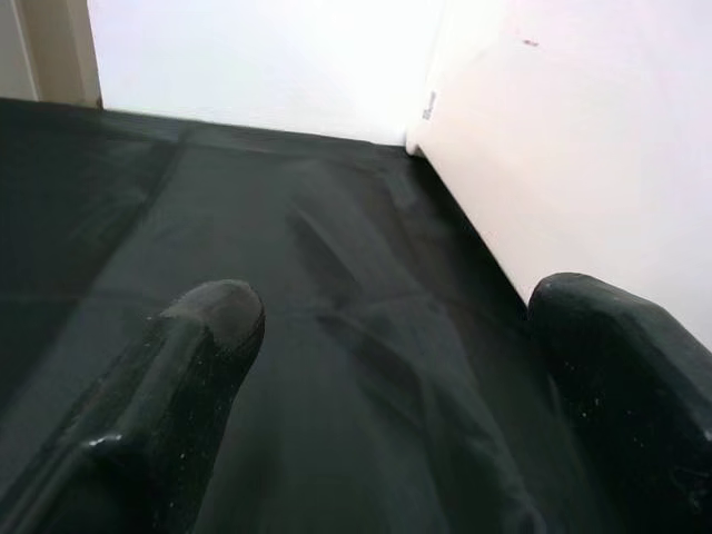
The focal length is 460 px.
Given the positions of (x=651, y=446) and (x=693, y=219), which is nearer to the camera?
(x=651, y=446)

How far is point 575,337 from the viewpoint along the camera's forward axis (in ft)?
0.270

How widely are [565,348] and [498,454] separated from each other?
0.465 feet

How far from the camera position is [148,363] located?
0.063 meters

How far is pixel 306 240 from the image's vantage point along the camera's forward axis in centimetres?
34.8

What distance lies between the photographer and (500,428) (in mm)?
218

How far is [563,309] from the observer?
0.283 feet

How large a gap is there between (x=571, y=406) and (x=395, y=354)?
0.174 meters

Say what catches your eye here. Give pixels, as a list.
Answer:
- panel (577, 145)

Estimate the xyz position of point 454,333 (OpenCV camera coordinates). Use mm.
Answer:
(58, 42, 278)

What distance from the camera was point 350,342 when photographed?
25.7 centimetres

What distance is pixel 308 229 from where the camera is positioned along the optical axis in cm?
36.2

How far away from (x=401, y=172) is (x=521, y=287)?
23.5 cm

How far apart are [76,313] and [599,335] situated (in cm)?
24.7

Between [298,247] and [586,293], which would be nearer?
[586,293]

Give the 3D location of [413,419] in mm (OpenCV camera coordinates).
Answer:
(25, 75, 217)

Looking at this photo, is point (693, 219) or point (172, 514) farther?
point (693, 219)

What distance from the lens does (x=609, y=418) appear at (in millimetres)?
73
